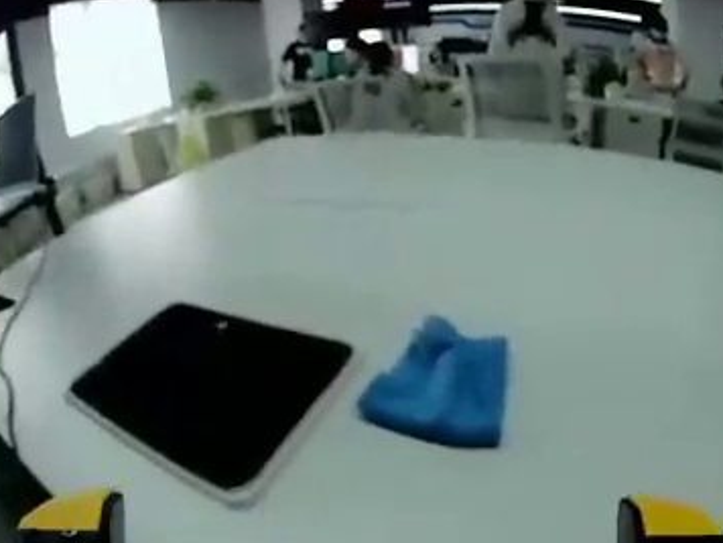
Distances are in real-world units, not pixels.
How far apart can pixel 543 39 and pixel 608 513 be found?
2538 mm

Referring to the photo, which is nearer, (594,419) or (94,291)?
(594,419)

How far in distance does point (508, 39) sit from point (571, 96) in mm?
695

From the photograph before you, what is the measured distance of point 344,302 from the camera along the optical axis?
41.6cm

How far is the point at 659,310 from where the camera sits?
35.4cm

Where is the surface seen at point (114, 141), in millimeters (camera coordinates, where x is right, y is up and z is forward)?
(-2811, 1559, 4196)

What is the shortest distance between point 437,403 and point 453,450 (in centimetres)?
3.3

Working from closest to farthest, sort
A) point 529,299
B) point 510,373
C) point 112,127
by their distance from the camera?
point 510,373 → point 529,299 → point 112,127

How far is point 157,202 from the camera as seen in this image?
0.874 m

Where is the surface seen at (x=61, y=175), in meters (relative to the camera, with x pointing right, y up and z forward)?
(-3.108, 1.075, 3.616)

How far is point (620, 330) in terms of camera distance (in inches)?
13.16

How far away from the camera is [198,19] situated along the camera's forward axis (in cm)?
481.7

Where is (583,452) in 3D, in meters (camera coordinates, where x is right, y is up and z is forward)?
(0.143, -0.112, 0.230)

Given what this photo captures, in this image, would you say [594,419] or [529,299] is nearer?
[594,419]

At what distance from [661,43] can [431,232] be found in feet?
12.639

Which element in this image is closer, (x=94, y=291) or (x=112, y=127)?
(x=94, y=291)

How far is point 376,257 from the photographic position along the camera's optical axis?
0.501 metres

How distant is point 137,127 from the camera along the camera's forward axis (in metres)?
3.925

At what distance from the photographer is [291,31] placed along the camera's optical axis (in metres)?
5.511

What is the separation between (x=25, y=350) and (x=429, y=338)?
45.6 cm

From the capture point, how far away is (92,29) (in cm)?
365.7

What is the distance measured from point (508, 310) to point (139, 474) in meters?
0.337

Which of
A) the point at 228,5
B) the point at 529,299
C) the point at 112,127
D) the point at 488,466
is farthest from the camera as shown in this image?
the point at 228,5
